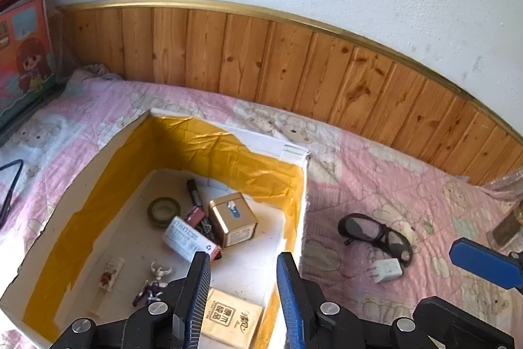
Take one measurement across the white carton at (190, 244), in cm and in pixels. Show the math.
True size ≈ 3.8 cm
Opposite edges: (182, 257), (200, 232)
Size in pixels = √((200 - 182)² + (257 - 232)²) = 31 px
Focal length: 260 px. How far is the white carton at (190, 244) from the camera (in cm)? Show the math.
Distance from the camera = focal length × true size / size in pixels = 260 × 3.8 / 31 = 31.9 cm
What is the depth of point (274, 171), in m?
0.342
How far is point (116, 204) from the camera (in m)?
0.311
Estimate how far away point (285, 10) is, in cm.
42.1
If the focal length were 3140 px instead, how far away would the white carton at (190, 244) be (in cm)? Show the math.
Distance from the camera = focal length × true size / size in pixels = 3140 × 3.8 / 31 = 384.9 cm
